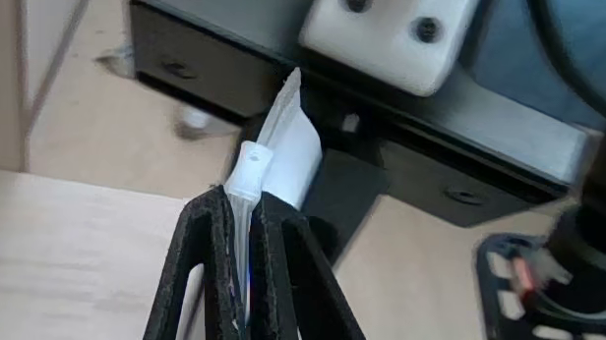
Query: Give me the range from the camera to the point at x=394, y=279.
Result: 1496 millimetres
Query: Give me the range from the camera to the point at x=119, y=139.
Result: 1487 millimetres
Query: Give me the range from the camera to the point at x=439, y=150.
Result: 171 millimetres
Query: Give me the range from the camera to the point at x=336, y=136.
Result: 175 millimetres
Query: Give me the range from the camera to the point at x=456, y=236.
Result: 1677 millimetres
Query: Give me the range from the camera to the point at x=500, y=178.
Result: 174 millimetres
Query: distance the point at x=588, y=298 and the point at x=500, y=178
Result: 492 millimetres
